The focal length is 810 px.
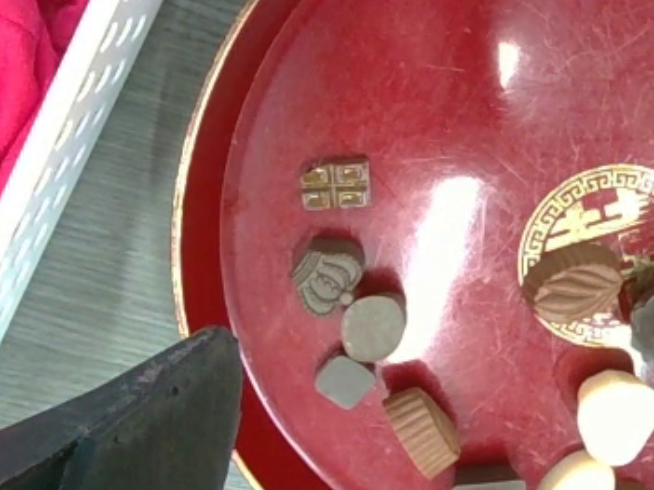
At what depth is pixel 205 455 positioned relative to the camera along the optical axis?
134mm

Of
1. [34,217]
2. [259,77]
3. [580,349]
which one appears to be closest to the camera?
[34,217]

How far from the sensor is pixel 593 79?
26.4 centimetres

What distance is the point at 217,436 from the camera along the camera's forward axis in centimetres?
14.0

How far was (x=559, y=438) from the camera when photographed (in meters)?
0.306

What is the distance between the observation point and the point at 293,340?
0.300 metres

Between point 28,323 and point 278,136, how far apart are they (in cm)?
11.6

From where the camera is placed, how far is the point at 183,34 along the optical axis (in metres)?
0.274

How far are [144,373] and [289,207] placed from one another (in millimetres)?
165

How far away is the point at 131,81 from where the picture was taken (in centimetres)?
28.0

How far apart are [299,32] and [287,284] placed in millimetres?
87

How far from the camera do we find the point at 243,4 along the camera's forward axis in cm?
27.0

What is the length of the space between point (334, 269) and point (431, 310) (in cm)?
4.2

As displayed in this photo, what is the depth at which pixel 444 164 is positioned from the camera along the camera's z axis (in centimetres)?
27.8

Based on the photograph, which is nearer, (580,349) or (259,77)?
(259,77)

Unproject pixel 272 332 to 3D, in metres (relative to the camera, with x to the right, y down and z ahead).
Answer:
(-0.018, 0.032, 0.299)

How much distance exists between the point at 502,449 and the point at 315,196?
0.125m

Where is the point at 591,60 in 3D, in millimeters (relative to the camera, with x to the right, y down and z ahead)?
(89, -63, 263)

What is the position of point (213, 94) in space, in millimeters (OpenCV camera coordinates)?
(-33, -46, 254)

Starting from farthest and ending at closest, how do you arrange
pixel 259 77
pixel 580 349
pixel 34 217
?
pixel 580 349, pixel 259 77, pixel 34 217

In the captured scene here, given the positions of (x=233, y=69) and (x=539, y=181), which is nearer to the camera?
(x=233, y=69)

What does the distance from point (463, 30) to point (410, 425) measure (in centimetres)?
13.9
